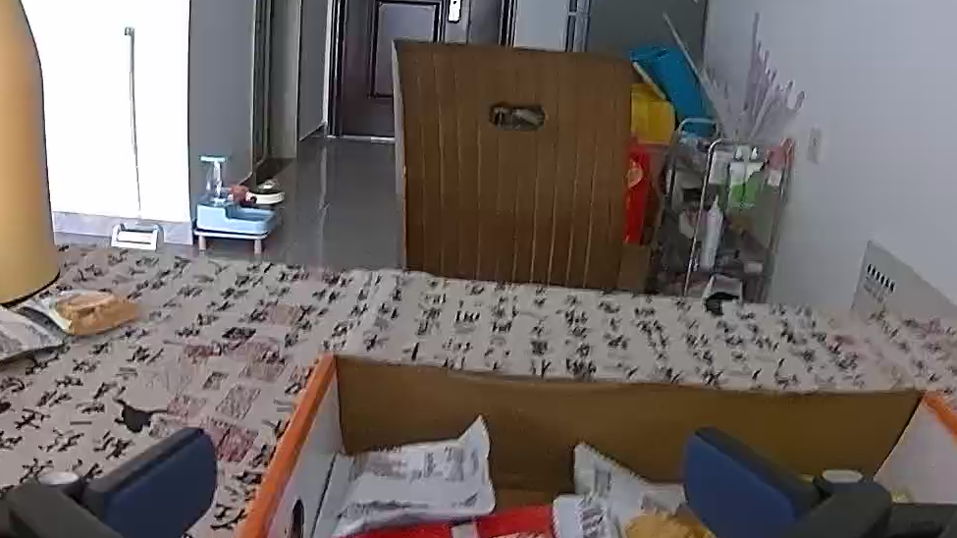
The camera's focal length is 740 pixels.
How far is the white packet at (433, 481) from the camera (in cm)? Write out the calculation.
True size ≈ 6.8 cm
Edge pixels: (340, 510), (489, 464)
Size in the image = sqrt((489 - 340)^2 + (510 - 464)^2) = 156 px
Depth = focal length * true size / size in the image = 740 * 6.8 / 156 = 32.3 cm
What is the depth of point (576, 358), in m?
0.510
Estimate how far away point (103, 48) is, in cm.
248.5
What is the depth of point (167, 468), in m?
0.114
